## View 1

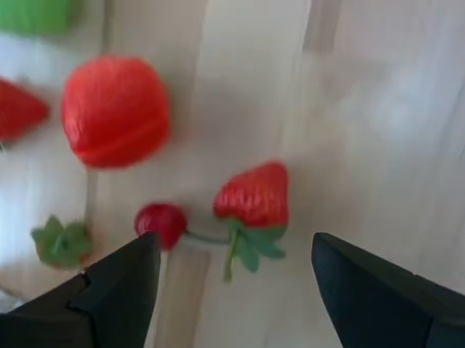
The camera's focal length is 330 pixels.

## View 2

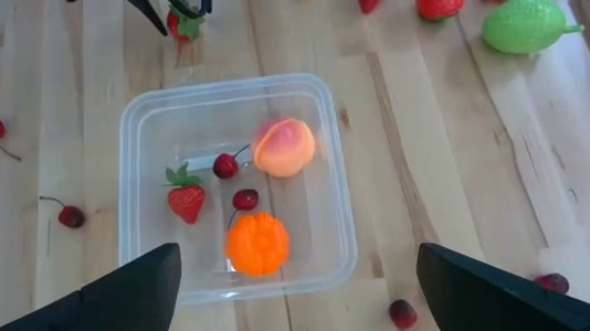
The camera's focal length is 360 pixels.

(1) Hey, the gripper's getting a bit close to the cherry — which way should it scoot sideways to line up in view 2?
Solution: right
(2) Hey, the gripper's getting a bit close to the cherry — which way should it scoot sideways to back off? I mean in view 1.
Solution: right
